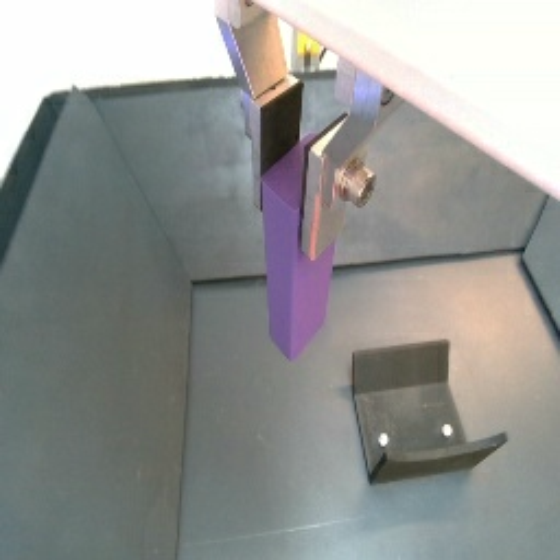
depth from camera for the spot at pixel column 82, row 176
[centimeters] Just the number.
40.6

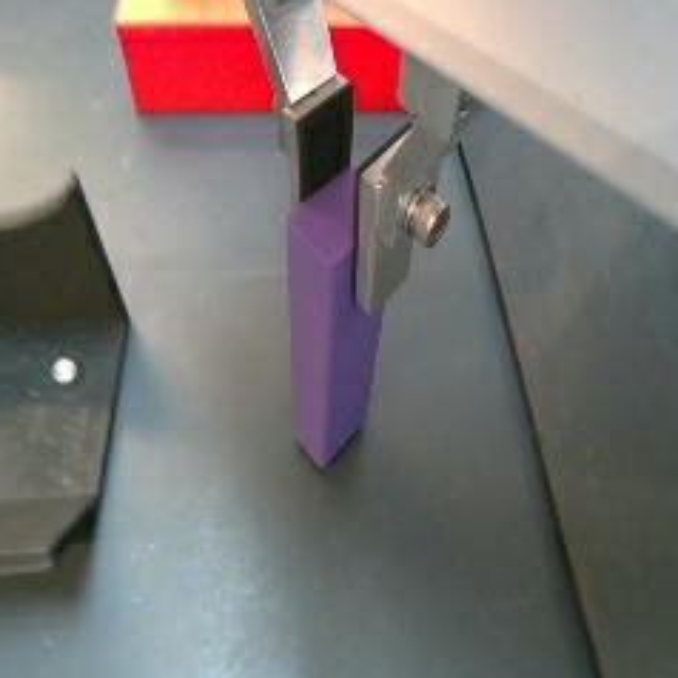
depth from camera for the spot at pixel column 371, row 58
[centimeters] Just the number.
31.0

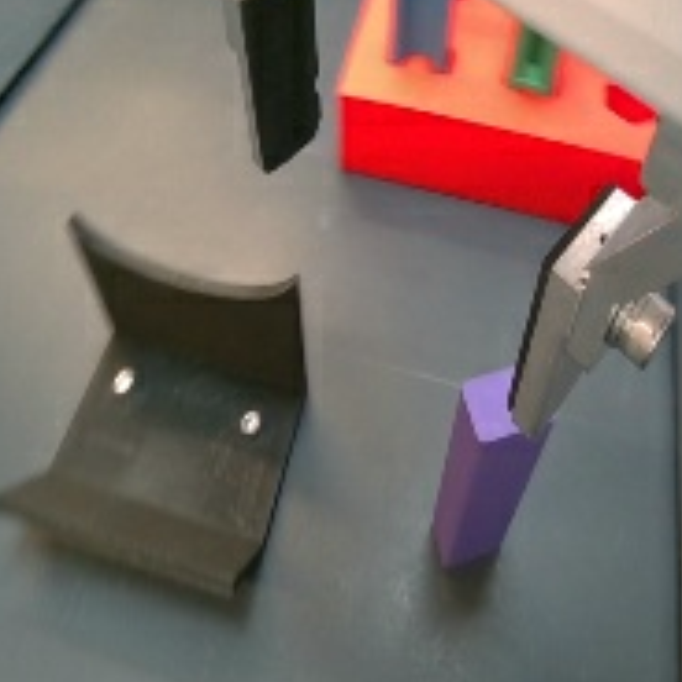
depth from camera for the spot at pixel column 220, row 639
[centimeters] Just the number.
27.6

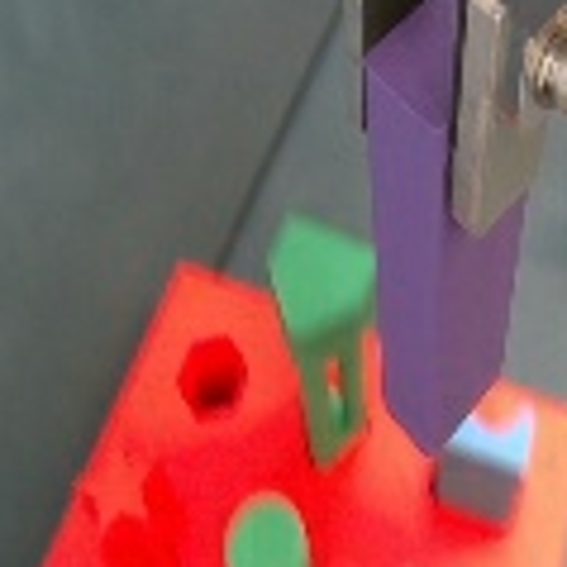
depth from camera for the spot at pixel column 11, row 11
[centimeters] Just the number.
42.1

